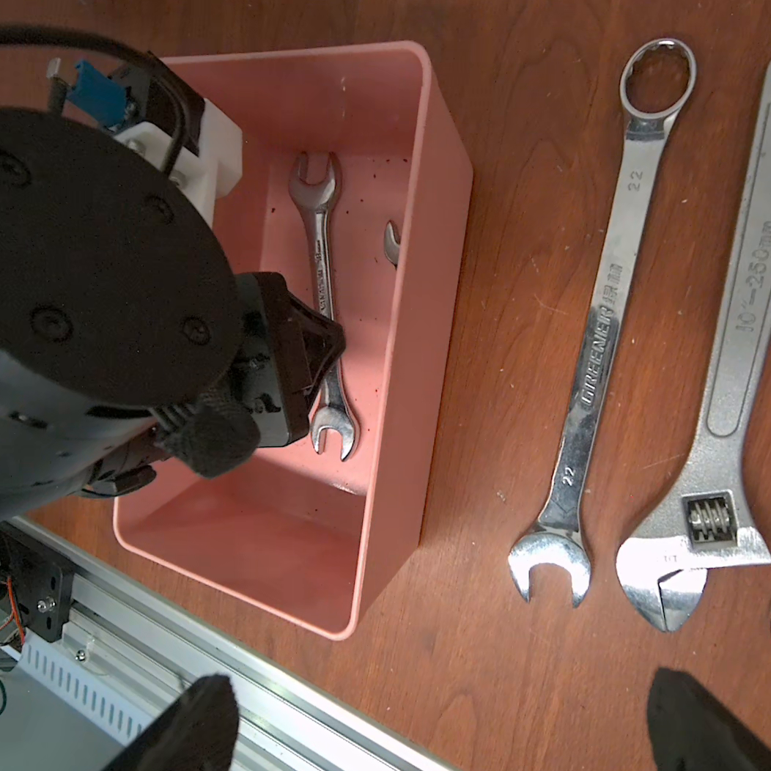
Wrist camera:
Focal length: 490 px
Relative to my fingers, the combination wrench near column 315, row 198 is on my left.
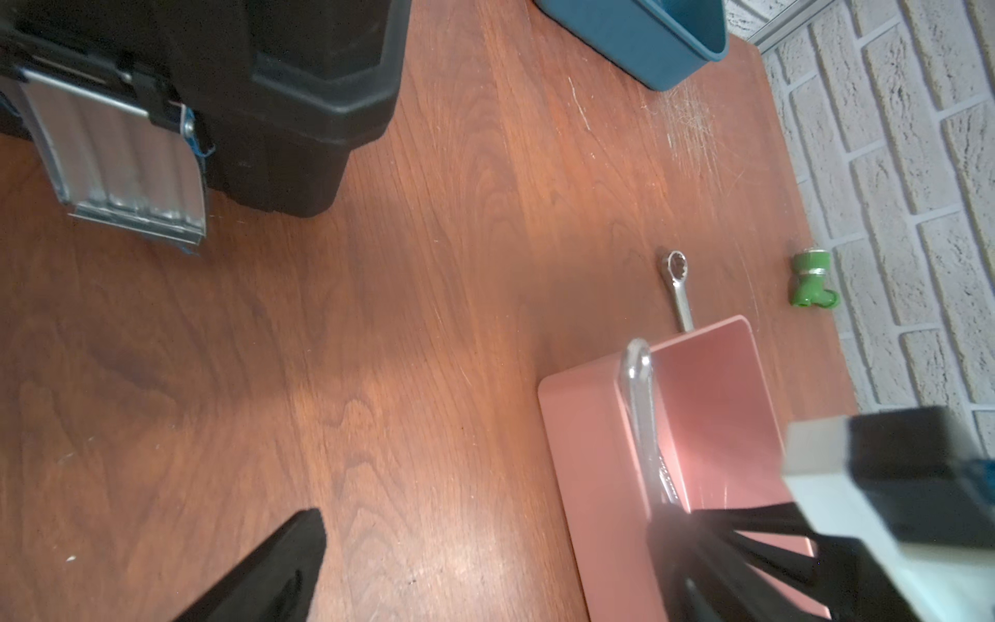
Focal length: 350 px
Relative to my fingers, the blue tub near column 658, row 37 is on my right.
